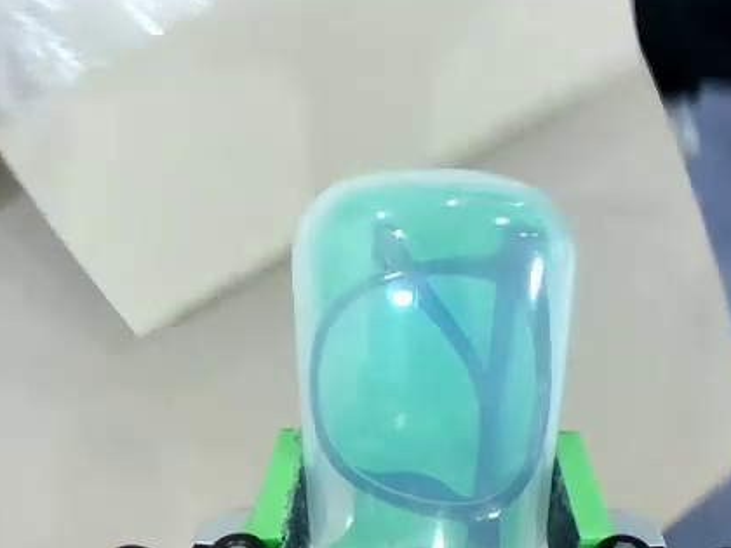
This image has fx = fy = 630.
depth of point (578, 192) 0.395 m
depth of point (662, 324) 0.418 m
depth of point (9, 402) 0.345 m
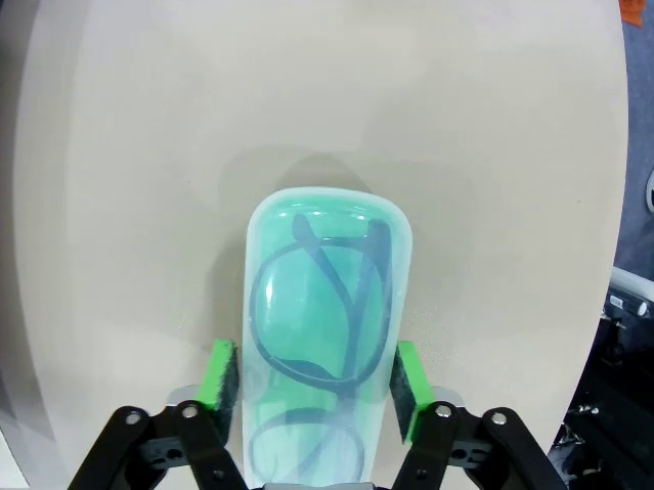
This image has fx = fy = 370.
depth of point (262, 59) 0.134 m
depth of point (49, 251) 0.145 m
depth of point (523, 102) 0.144 m
